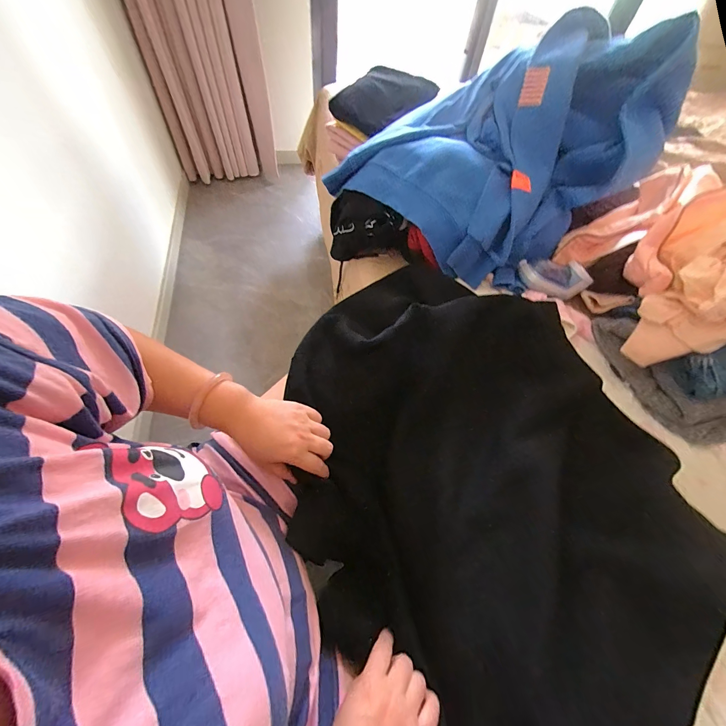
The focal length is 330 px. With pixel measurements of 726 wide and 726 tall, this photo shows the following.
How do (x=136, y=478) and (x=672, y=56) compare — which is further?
(x=672, y=56)

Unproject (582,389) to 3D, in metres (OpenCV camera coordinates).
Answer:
(0.299, 0.035, 0.453)

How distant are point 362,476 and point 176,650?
0.273 m

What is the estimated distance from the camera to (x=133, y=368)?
0.333 metres

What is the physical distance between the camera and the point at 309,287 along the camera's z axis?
1.099m

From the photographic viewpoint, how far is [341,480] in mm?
449

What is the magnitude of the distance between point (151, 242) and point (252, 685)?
3.919ft

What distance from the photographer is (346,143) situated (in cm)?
77.7

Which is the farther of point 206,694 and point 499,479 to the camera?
point 499,479

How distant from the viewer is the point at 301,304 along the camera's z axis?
1051mm

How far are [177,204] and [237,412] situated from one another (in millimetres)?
1044

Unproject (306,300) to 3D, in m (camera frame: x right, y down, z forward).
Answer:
(-0.184, -0.203, 1.061)

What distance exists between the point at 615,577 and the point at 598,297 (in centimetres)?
43.9

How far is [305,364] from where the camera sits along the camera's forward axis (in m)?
0.473

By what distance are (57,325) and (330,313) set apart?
12.89 inches

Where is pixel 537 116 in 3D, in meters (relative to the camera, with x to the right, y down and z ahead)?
(0.281, -0.398, 0.526)

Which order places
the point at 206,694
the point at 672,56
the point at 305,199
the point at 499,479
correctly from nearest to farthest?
1. the point at 206,694
2. the point at 499,479
3. the point at 672,56
4. the point at 305,199

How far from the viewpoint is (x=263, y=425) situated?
0.379m

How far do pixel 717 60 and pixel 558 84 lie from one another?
1.359 m

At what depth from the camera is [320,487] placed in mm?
444

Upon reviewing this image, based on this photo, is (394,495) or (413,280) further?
(413,280)

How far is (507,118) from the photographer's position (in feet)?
1.776

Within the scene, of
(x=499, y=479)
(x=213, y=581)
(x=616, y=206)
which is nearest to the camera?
(x=213, y=581)
